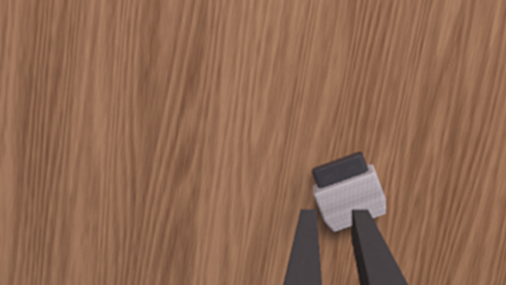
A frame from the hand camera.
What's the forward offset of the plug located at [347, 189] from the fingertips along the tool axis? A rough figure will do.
0.07 m
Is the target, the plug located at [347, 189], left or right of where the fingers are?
Right
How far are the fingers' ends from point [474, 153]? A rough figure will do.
0.11 m
